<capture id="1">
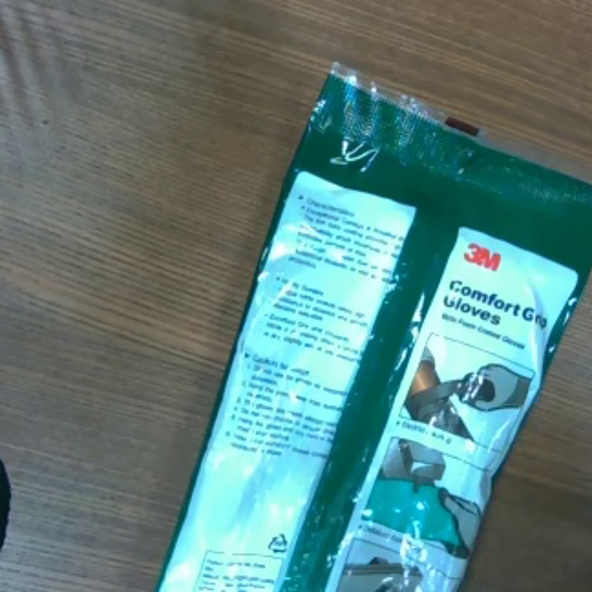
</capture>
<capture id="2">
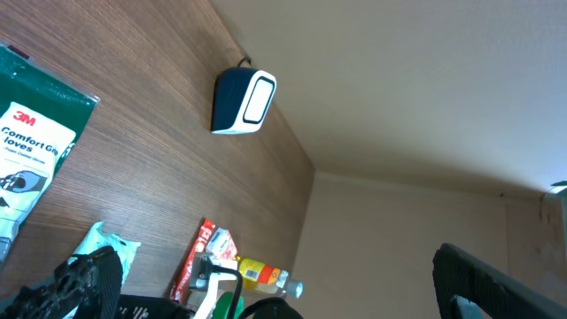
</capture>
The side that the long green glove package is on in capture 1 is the right.
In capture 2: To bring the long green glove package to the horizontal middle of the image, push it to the right.
